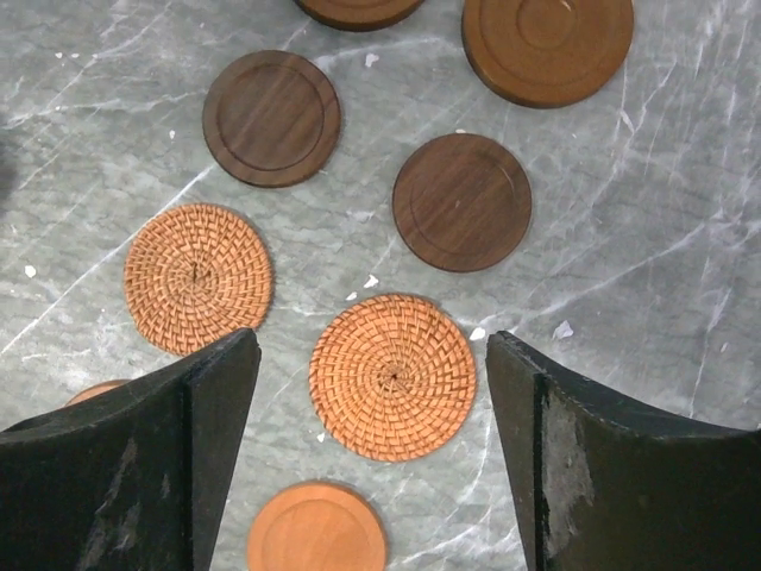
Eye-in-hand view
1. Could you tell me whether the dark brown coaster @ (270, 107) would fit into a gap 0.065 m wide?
no
